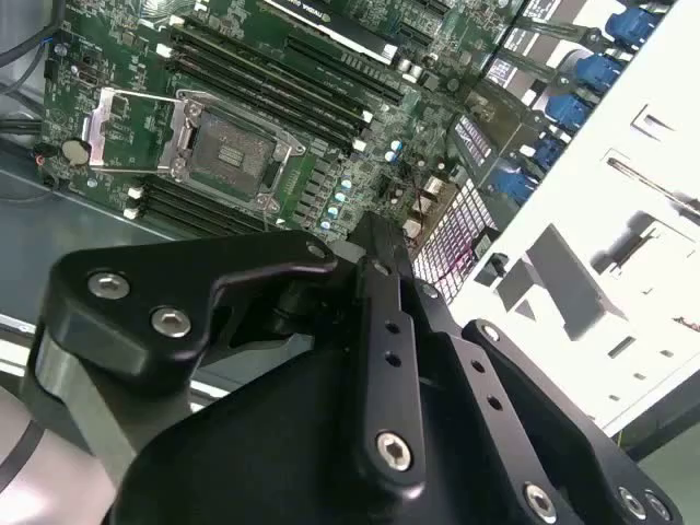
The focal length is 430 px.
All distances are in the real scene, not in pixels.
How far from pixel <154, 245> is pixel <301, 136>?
Approx. 26.6 cm.
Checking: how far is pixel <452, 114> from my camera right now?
Approx. 32.1 cm.
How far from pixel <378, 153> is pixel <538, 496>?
Approx. 30.0 cm.
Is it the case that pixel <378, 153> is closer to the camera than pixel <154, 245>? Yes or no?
No.
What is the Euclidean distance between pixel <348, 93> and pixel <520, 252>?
Approx. 17.9 cm.
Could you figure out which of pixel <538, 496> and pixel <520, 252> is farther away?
Pixel <520, 252>.
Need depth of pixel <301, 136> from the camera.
Approx. 33.4 cm.
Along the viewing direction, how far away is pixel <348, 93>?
Approx. 31.5 cm.
